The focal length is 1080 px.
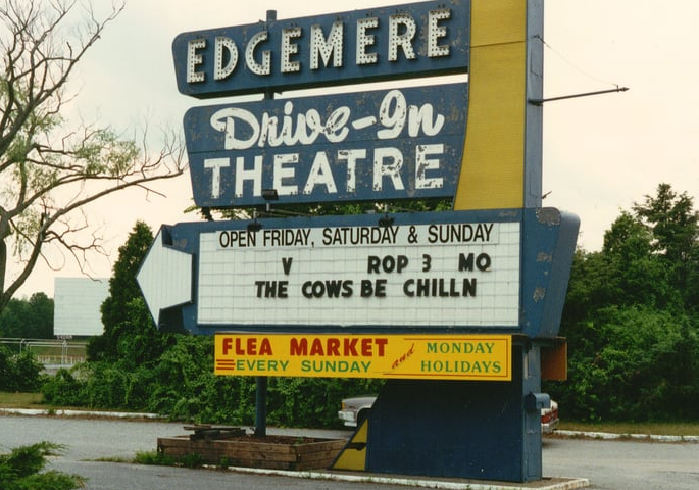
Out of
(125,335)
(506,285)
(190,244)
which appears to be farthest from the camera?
(125,335)

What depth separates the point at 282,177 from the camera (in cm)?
1689

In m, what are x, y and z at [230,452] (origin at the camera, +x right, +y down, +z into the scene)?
(-1.86, 3.24, 16.91)

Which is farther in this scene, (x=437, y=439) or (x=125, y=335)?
(x=125, y=335)

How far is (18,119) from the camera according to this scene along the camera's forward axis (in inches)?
1456

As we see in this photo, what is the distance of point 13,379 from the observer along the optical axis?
3435 centimetres

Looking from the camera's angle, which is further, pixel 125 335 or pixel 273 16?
pixel 125 335

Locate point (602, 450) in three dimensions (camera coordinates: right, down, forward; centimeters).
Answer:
(521, 423, 2215)

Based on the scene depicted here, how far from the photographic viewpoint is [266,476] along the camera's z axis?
52.9 feet

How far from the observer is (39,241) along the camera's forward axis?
38.6 meters

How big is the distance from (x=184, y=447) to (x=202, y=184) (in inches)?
166

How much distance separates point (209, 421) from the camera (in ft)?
86.7

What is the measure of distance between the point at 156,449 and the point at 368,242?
649 centimetres

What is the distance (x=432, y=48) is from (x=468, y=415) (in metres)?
5.36

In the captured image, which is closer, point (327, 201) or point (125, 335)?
point (327, 201)

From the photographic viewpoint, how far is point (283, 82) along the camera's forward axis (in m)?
17.2

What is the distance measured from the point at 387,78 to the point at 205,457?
6.57m

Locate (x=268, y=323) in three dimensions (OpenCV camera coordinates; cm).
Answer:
(-123, 119, 1654)

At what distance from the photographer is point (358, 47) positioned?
16491mm

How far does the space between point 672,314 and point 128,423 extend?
15.5 meters

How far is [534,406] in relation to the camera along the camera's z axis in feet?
49.5

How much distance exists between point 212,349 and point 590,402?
9.53 metres

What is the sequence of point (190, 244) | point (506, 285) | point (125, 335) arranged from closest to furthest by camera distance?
point (506, 285) < point (190, 244) < point (125, 335)
